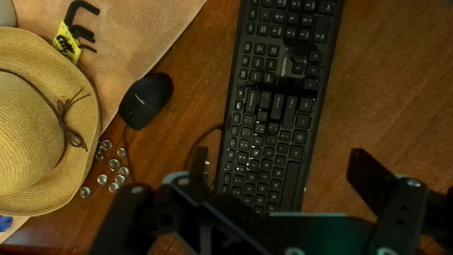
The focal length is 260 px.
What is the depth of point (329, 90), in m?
0.372
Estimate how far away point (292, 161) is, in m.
0.381
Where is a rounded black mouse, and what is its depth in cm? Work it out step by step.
Pixel: (145, 101)
Endpoints: (124, 121), (167, 75)
Size in pixels = √((167 − 124)² + (121 − 75)²) = 63 px
True size ≈ 10.7 cm
Depth = focal length × true size ÷ size in pixels = 260 × 10.7 ÷ 63 = 44.2 cm
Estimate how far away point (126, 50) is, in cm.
42.4
